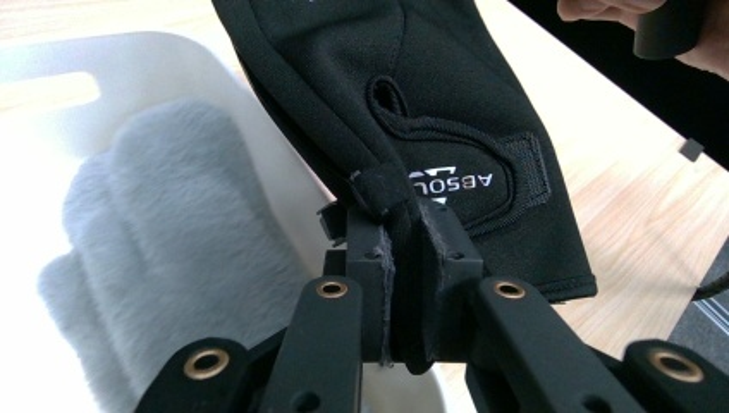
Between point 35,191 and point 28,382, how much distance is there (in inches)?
4.74

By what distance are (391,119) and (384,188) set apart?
2.6 cm

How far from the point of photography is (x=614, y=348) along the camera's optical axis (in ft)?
0.95

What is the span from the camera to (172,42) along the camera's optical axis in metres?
0.23

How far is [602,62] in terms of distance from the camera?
62.5cm

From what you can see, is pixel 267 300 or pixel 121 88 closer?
pixel 267 300

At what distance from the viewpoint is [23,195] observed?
0.24 meters

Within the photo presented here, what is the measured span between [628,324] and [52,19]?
0.57m

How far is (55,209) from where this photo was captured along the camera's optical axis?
241 millimetres

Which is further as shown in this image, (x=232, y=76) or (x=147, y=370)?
(x=232, y=76)

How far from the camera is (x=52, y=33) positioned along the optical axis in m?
0.33

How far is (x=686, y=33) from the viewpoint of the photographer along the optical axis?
18.0cm

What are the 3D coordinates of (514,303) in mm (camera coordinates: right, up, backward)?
(27, -17, -67)

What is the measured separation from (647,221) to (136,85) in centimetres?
47.0

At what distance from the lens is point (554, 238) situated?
0.362 ft

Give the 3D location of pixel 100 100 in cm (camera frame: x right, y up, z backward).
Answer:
(-16.7, 6.7, -23.4)

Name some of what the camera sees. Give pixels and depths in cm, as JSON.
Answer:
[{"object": "grey fluffy cloth", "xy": [179, 250], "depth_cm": 18.4}]

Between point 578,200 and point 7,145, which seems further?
point 578,200
